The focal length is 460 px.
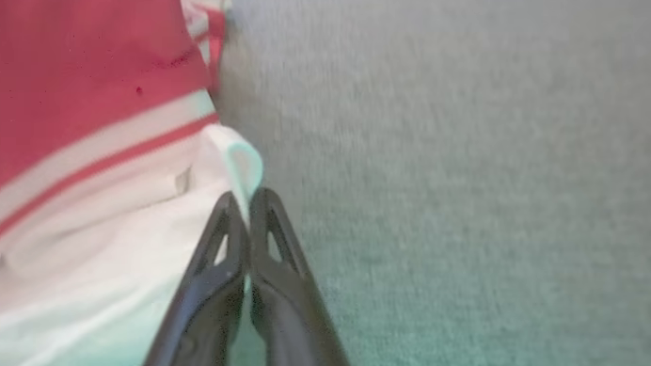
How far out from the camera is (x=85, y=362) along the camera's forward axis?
0.335ft

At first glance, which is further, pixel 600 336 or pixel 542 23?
pixel 542 23

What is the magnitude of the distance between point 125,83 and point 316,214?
0.225 ft

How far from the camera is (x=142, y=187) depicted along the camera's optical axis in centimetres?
12.8

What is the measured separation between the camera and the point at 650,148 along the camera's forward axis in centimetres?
16.0

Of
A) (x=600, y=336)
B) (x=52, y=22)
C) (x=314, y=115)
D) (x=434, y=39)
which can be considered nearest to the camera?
(x=52, y=22)

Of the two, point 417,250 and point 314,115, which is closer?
point 417,250

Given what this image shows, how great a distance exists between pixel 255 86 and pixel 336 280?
86 millimetres

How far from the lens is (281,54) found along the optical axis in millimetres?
192

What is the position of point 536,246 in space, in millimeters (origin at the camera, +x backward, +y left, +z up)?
(-140, -57, -17)

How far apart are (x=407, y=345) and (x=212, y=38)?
5.57 inches

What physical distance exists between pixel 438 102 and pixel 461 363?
0.09 meters

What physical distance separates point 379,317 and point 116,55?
98mm

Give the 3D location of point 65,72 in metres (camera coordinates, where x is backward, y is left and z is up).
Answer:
(-0.110, 0.068, 0.029)

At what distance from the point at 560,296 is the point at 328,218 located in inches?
2.49

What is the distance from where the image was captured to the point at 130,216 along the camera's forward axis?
127 mm

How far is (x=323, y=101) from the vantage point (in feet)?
0.57

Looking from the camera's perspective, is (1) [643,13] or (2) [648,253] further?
(1) [643,13]

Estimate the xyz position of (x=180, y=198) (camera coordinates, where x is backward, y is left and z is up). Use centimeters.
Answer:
(-12.6, 4.1, -0.4)

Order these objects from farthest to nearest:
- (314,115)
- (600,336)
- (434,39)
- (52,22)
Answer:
(434,39)
(314,115)
(600,336)
(52,22)

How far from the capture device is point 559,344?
12.5 cm

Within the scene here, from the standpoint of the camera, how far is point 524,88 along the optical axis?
17.7 cm

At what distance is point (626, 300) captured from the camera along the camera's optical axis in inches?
5.18
